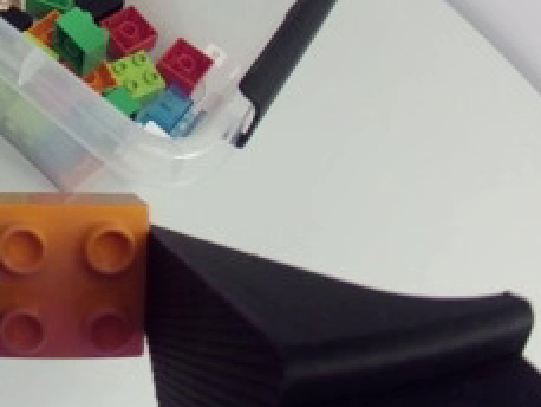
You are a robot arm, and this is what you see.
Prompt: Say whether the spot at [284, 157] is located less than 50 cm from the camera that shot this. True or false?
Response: True

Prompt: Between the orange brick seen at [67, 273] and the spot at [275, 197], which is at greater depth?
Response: The spot at [275, 197]

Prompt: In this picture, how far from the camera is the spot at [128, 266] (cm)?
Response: 9.4 cm

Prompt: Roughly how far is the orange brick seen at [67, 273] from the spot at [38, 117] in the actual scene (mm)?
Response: 173 mm

